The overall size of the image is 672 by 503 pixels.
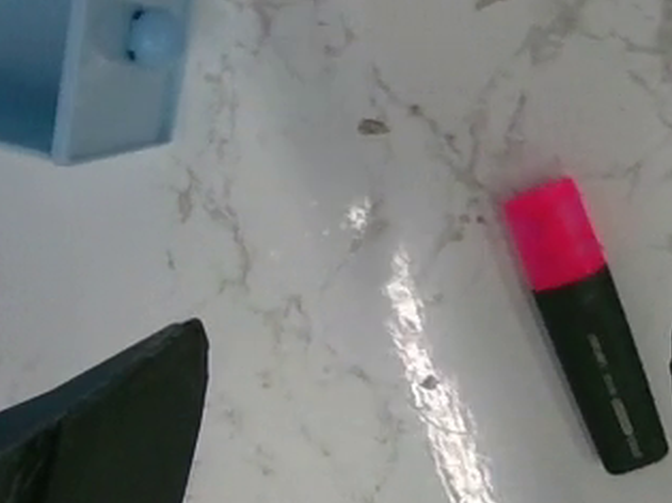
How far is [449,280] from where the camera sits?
29.6 cm

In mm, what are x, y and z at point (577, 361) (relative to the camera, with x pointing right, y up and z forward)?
(82, -38, 279)

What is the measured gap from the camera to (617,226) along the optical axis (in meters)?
0.283

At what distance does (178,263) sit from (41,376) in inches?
2.69

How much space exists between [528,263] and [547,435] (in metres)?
0.067

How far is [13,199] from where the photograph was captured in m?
0.318

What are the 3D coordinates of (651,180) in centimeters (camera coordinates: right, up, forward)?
(10.9, 2.5, 27.9)

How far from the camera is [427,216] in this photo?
294 mm

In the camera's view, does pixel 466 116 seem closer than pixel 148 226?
Yes

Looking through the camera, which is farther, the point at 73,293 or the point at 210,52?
the point at 73,293

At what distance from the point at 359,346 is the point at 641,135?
0.408 feet

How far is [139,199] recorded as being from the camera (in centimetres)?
31.0

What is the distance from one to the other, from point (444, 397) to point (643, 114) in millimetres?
123

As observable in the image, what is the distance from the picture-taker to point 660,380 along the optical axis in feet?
0.947

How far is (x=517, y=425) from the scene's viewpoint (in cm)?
30.0

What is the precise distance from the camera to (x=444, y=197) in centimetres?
29.2

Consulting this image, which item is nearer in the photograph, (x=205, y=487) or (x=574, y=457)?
(x=574, y=457)

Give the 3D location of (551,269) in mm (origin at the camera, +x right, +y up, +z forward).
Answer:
(72, -6, 274)

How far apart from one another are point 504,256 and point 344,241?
5.7 centimetres

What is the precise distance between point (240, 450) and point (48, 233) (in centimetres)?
10.6

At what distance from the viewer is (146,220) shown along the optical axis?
1.020 ft
